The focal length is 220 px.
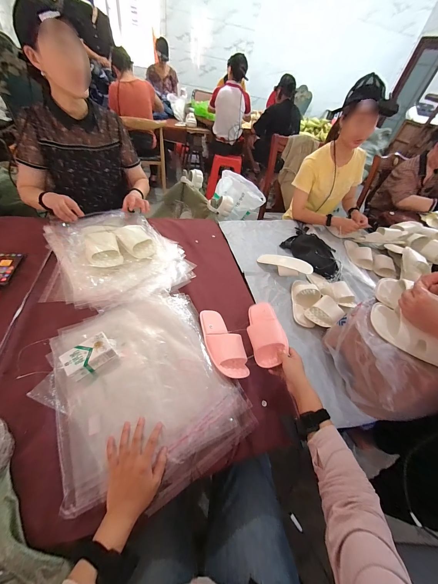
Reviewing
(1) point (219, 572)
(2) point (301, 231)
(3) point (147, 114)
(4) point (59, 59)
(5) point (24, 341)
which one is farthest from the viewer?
(3) point (147, 114)

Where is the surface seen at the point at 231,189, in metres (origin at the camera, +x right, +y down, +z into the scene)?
(0.070, -0.591, 1.291)

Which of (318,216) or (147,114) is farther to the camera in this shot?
(147,114)

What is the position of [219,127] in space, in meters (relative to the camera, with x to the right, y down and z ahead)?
(0.005, -1.454, 1.973)

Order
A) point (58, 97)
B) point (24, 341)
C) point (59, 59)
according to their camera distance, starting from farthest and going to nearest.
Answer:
point (58, 97) → point (59, 59) → point (24, 341)

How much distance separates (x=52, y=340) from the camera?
582 mm

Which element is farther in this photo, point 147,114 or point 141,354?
point 147,114

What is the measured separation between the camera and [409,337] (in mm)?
479

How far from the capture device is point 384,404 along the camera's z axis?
0.499 meters

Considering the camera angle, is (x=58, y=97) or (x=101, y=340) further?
(x=58, y=97)

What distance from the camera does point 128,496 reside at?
402mm

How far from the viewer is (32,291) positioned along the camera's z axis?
669 mm

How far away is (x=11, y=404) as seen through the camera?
481mm

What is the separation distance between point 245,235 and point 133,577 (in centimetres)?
105.2

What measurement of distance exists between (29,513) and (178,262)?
699 mm

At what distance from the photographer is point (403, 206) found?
1.130m

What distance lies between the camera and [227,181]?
4.198 ft

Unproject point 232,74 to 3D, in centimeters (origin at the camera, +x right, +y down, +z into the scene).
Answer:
(10.7, -176.3, 181.1)

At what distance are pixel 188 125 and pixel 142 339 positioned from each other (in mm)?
2338

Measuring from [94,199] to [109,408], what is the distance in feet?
2.871

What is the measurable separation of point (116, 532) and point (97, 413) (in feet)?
0.658

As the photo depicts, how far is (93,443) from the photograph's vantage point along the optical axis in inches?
17.90

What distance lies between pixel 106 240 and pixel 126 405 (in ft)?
1.823
